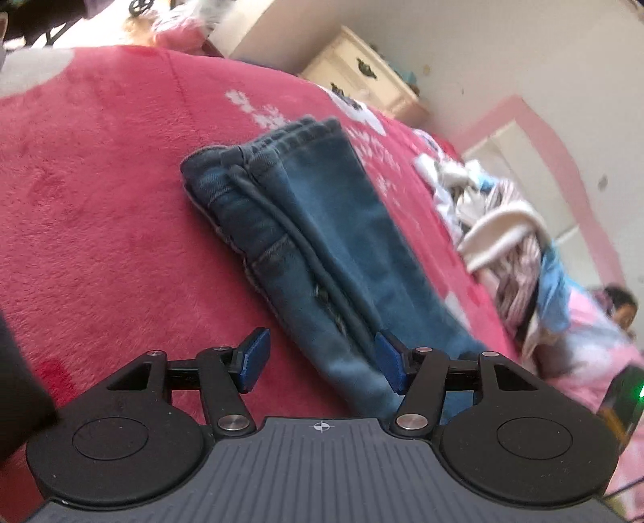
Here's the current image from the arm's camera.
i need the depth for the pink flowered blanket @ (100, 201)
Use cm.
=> About 12.7 cm.
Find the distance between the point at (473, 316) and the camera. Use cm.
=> It's 44.6 cm away.
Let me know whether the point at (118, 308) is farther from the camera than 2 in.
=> Yep
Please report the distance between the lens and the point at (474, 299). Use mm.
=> Estimated at 495 mm.
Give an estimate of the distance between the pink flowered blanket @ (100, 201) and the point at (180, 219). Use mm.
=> That's roughly 51 mm.
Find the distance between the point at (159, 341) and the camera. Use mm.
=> Depth: 125 mm.
